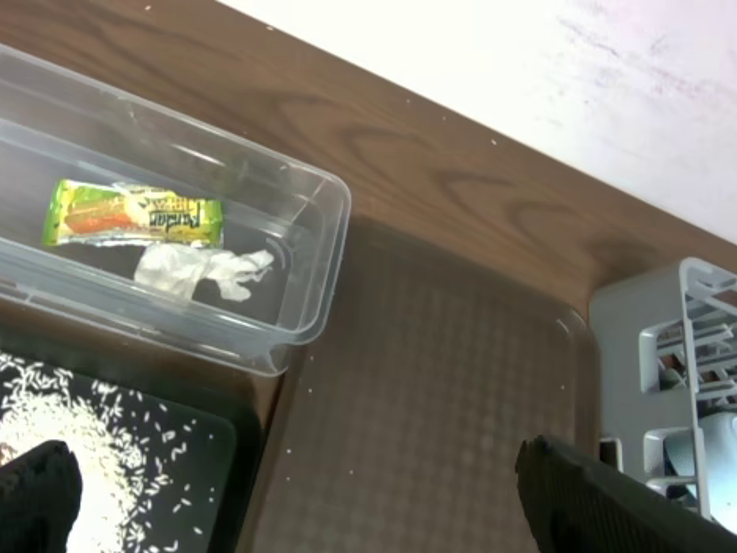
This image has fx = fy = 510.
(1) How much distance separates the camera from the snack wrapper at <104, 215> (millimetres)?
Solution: Around 402 millimetres
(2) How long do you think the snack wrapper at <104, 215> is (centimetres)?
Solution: Around 13.1 centimetres
